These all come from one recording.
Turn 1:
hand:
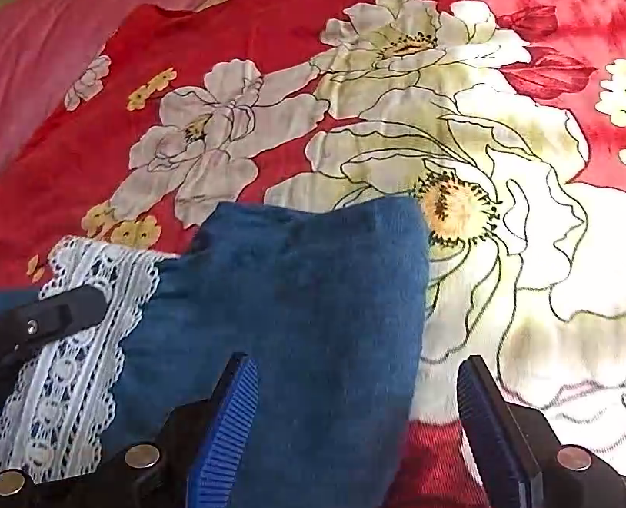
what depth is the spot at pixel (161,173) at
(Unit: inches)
11.7 inches
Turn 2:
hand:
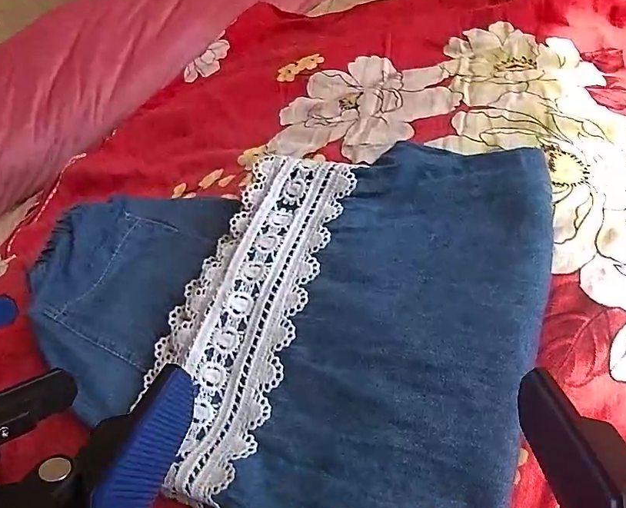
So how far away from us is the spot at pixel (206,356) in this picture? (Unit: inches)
8.9 inches
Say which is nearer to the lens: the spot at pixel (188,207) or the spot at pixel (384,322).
the spot at pixel (384,322)
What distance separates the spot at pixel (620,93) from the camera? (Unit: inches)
11.7 inches
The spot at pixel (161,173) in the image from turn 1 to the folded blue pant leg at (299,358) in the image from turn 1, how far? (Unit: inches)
7.6 inches
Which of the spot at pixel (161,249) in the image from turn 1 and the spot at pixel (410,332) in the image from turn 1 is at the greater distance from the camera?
the spot at pixel (161,249) in the image from turn 1
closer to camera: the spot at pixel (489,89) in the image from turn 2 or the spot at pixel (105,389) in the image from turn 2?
the spot at pixel (105,389) in the image from turn 2
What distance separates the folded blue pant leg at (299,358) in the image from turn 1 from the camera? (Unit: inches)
6.1 inches
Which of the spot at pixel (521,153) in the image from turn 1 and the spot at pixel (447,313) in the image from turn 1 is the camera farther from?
the spot at pixel (521,153) in the image from turn 1
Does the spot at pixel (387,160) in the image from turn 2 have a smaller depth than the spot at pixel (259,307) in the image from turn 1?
no
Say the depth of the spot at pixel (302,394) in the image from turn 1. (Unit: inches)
5.8 inches
